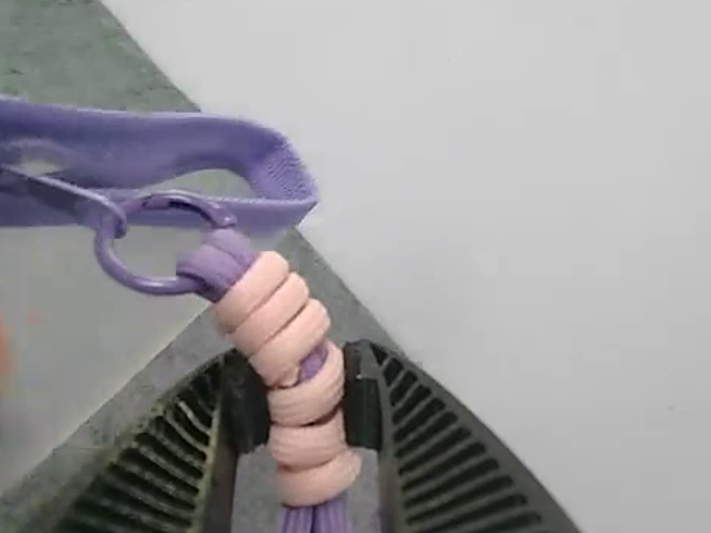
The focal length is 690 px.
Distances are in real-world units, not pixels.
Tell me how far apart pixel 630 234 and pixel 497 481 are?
1.248ft

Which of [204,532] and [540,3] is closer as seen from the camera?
[204,532]

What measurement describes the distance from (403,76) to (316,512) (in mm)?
389

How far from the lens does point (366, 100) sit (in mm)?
491

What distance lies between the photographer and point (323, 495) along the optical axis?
123mm

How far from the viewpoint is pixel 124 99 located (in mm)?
518

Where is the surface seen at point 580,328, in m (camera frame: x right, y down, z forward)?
(0.151, 0.042, 0.470)

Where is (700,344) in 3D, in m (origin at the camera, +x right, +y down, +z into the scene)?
(0.216, 0.048, 0.437)

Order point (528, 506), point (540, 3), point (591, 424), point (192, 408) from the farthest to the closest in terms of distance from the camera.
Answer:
1. point (591, 424)
2. point (540, 3)
3. point (192, 408)
4. point (528, 506)

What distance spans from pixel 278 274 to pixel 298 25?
421 millimetres

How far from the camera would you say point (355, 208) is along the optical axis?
51.9cm

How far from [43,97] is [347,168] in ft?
0.70

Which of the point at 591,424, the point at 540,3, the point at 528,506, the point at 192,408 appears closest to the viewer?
the point at 528,506

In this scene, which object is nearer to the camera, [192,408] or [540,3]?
[192,408]

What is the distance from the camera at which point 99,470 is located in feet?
0.30

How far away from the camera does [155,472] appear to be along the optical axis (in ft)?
0.31

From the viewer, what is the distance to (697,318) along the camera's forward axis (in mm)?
433

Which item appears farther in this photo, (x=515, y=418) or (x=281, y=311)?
(x=515, y=418)

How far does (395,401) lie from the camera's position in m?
0.11

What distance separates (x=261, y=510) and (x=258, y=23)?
13.40 inches

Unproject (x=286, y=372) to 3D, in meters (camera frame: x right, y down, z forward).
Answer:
(-0.012, 0.018, 0.118)

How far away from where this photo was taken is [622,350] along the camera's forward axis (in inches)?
18.16

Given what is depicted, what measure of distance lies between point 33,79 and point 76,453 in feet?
0.92
